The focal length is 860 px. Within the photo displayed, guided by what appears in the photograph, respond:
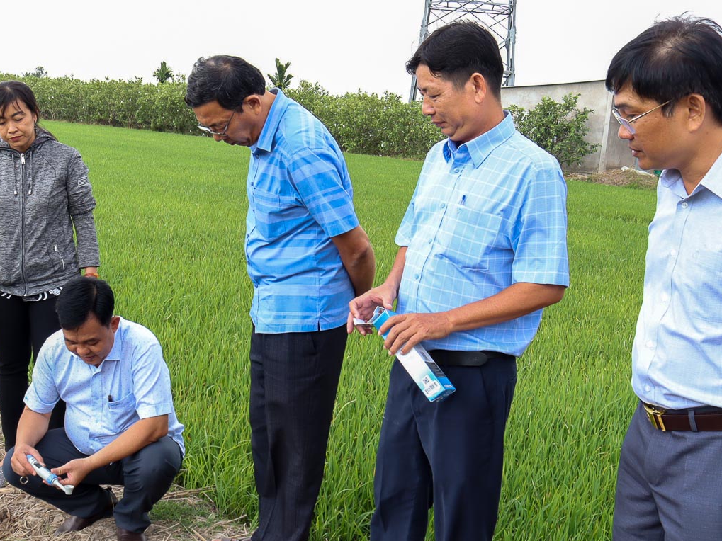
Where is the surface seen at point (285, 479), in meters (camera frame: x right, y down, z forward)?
(-0.22, 0.60, 2.44)

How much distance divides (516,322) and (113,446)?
136 cm

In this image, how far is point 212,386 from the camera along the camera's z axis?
12.5 ft

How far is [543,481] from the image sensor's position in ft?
10.3

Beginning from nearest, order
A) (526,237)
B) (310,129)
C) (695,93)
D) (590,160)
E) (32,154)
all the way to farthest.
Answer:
(695,93)
(526,237)
(310,129)
(32,154)
(590,160)

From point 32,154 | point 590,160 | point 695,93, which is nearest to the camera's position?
point 695,93

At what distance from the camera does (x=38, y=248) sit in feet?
9.69

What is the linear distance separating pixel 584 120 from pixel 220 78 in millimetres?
21206

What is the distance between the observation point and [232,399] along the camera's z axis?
371 cm

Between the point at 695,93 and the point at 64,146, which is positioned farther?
the point at 64,146

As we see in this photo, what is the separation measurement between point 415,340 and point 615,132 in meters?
21.4

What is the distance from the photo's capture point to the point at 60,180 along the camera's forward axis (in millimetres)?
2996

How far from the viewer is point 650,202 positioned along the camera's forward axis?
51.3 feet

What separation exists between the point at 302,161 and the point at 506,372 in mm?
747

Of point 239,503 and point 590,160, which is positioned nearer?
point 239,503

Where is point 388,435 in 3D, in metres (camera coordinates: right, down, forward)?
(0.07, 0.40, 2.08)

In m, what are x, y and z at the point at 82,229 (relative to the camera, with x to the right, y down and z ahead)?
(-1.02, -0.15, 3.07)

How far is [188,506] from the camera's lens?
3.02 meters

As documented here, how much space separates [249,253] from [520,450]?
1531 mm

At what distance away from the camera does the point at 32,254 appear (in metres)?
2.94

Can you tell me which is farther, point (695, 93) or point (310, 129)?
point (310, 129)

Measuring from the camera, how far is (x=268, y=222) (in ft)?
7.63

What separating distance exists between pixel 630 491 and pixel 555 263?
19.3 inches
